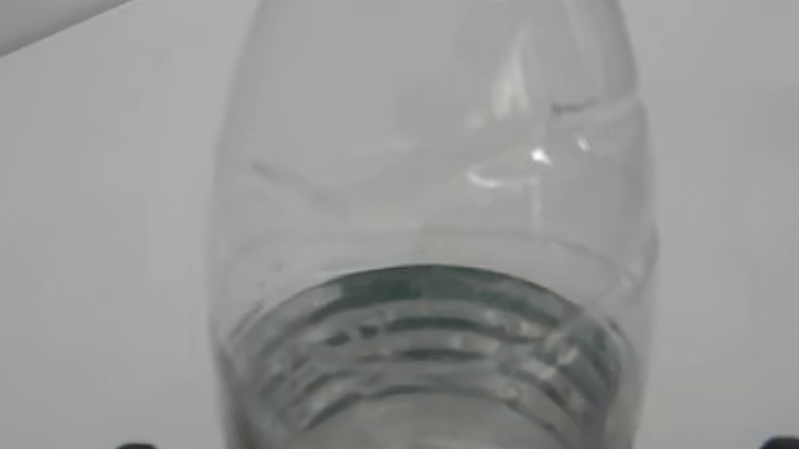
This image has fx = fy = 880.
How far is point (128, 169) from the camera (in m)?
0.347
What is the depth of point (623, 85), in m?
0.443
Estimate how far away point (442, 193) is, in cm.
33.7
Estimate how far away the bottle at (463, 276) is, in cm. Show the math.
True size ≈ 14.1 cm
Edge pixels: (210, 276), (652, 276)
Size in the image = 652 - 210 = 442 px
Depth = focal length × true size / size in the image = 880 × 14.1 / 442 = 28.1 cm
